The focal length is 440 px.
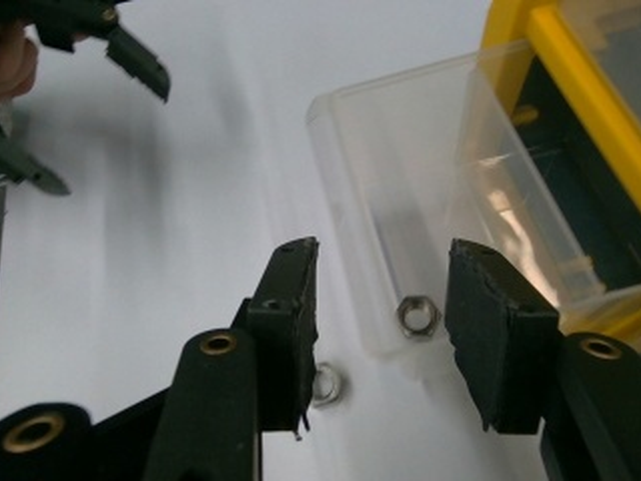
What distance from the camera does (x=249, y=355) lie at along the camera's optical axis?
65 mm

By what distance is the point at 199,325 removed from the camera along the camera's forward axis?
26.3 centimetres

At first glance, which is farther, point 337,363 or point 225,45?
point 225,45

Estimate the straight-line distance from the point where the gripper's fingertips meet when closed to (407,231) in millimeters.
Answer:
166

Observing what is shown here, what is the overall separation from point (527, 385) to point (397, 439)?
16.7cm

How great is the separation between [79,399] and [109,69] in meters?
0.272

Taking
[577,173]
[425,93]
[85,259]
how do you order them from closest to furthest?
[425,93] → [577,173] → [85,259]

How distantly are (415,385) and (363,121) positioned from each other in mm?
140

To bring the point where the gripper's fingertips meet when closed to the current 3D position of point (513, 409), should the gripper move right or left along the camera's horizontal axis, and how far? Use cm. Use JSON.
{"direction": "right", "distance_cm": 2.0}

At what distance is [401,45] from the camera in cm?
34.9

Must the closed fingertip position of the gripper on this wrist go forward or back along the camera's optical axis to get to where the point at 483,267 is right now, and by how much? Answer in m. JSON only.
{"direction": "back", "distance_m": 0.027}

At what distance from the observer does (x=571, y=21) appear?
0.551 feet

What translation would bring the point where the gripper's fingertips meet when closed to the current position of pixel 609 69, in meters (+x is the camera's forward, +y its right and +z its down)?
(0.043, 0.093, -0.070)

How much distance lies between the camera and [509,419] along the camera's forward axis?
0.074 m

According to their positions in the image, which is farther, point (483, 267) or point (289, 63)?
point (289, 63)

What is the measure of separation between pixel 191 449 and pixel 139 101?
1.182 feet

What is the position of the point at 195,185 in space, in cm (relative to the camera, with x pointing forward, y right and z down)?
(31.2, -8.8, -3.9)

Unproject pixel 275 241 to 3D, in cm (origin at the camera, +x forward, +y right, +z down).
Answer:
(28.3, -2.9, 0.1)

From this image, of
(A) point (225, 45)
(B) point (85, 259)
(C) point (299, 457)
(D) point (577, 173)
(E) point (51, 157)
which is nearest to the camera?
(C) point (299, 457)

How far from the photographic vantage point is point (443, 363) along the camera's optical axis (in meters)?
0.234

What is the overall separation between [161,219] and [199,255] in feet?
0.139

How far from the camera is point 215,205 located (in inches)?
11.87

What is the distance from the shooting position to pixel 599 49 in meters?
0.159

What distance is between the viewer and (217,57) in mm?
369

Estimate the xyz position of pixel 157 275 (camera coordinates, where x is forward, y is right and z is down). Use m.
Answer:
(0.283, -0.104, 0.022)

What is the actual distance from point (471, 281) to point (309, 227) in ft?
0.662
